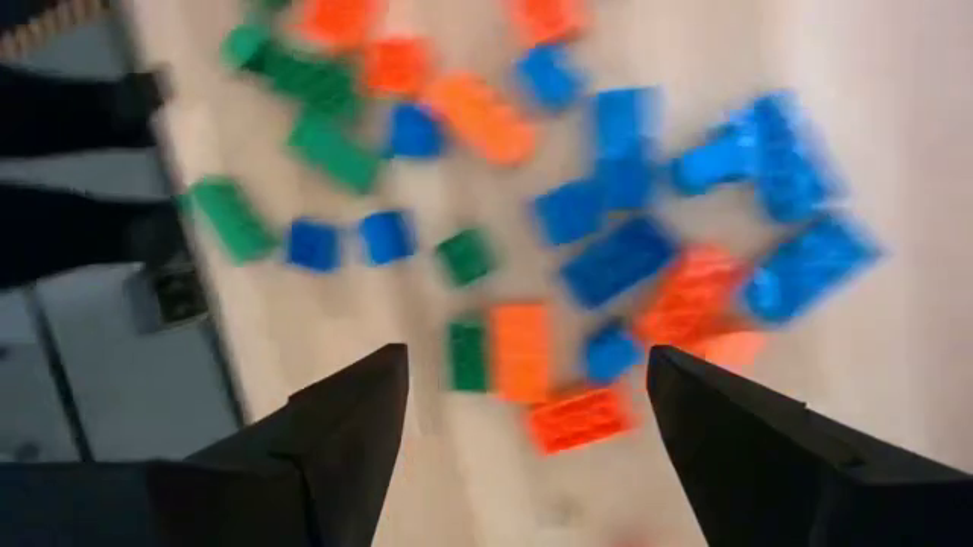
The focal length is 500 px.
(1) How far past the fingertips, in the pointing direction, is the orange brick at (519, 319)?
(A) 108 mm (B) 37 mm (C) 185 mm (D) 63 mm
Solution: C
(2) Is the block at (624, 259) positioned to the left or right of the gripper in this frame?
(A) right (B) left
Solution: A
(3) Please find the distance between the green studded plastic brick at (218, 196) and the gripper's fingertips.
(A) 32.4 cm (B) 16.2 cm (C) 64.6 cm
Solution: A
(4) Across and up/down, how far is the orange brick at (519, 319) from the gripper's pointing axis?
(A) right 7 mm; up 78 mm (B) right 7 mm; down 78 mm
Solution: B
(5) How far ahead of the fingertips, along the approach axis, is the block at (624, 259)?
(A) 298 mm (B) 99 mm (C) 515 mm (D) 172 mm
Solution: D
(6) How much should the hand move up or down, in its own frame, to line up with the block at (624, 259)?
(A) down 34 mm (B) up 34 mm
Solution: A
